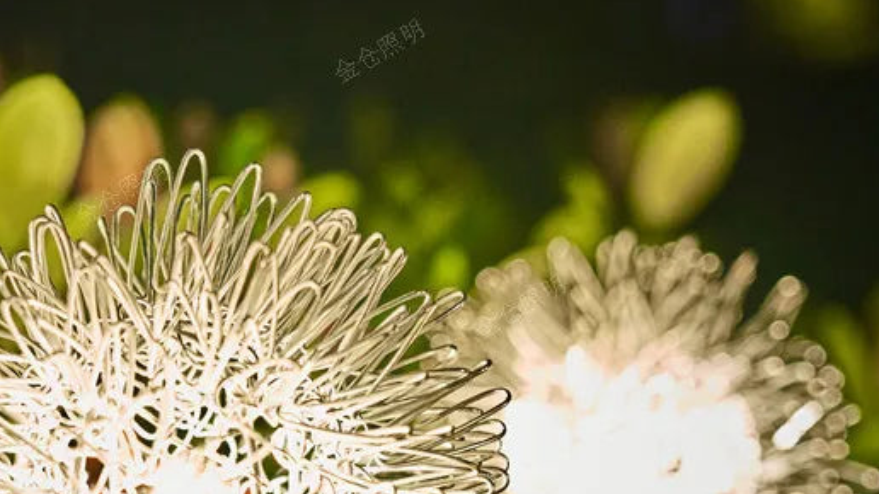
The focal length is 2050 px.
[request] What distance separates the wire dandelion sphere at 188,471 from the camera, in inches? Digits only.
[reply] 20.2
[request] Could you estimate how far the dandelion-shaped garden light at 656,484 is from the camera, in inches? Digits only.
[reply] 26.5
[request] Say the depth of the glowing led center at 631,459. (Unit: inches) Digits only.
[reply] 26.5
